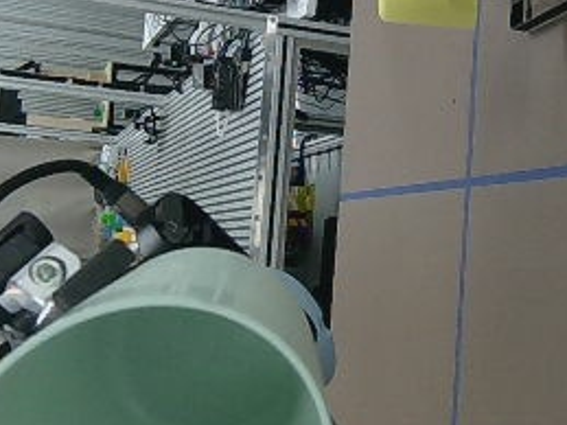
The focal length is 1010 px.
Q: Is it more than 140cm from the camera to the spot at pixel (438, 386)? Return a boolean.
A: False
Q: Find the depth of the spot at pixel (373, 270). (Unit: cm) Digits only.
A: 128.9
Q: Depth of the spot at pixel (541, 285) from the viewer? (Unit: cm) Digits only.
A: 89.0
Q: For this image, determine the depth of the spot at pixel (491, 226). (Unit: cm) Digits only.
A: 98.9
